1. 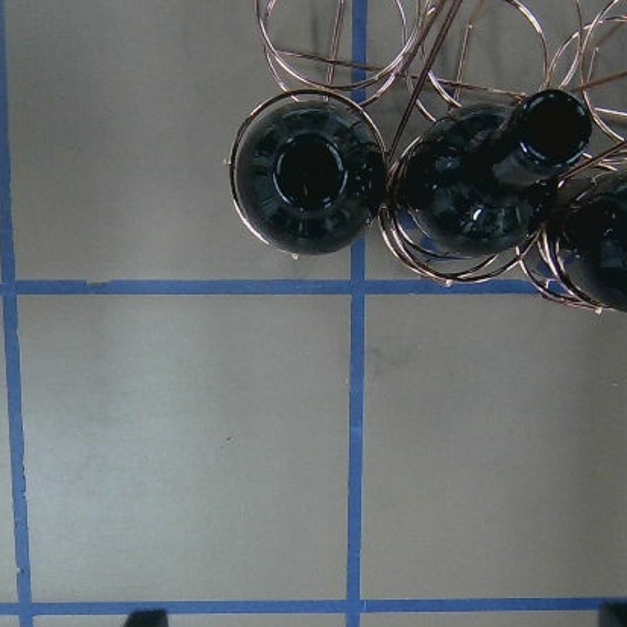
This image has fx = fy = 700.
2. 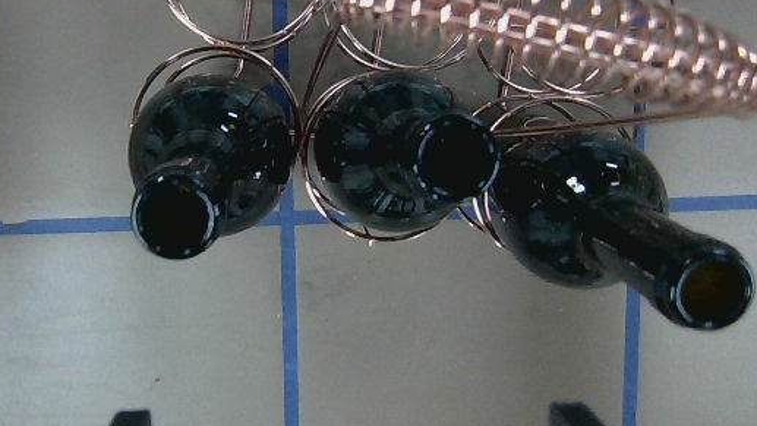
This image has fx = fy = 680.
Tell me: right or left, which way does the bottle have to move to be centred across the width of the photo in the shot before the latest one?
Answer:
left
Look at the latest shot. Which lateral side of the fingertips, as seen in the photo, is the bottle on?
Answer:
left
